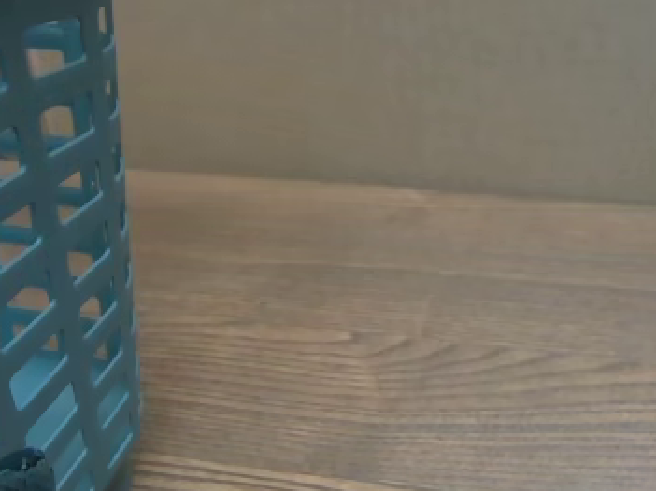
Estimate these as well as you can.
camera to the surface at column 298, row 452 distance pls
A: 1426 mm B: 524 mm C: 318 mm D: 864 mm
C
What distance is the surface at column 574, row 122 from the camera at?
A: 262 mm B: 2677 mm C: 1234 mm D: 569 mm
D
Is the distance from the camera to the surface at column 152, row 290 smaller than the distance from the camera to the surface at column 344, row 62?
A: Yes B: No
A
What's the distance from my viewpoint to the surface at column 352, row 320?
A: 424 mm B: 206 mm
A
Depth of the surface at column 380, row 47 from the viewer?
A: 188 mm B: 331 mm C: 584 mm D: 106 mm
C
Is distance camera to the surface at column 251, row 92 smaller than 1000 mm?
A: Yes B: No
A
